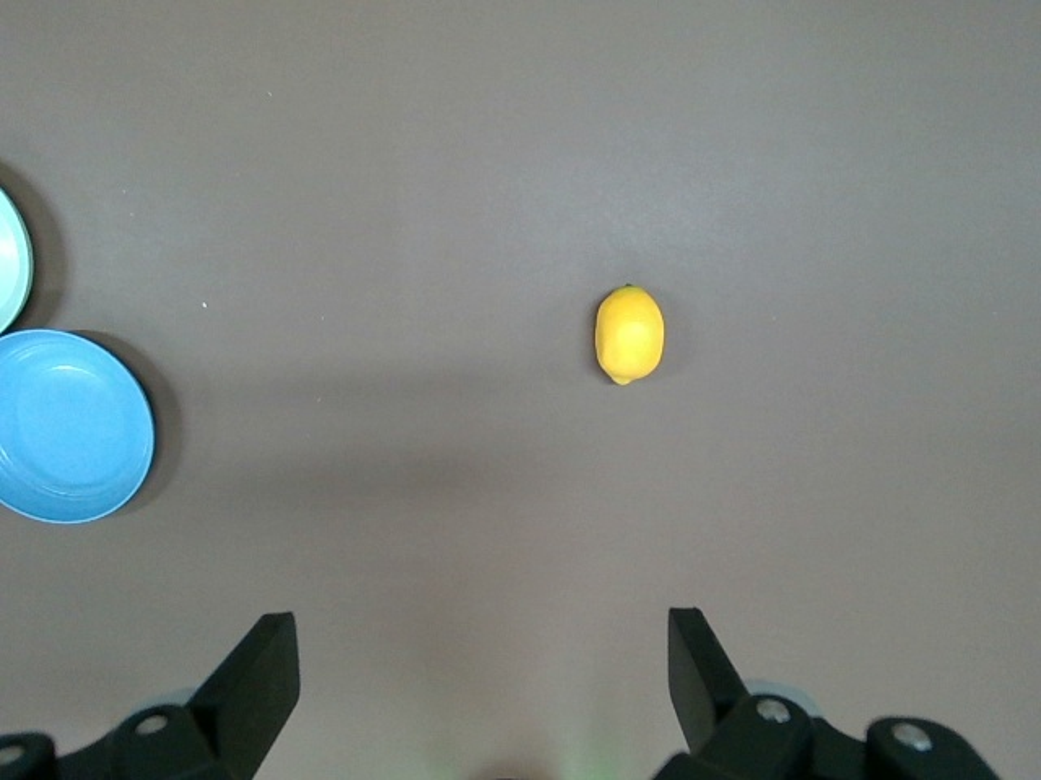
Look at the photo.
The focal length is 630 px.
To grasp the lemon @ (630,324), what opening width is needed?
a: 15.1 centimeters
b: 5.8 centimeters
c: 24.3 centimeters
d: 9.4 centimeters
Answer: b
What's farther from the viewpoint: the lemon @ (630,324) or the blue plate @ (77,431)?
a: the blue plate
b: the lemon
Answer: a
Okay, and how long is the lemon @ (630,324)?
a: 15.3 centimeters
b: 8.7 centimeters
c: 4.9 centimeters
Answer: b
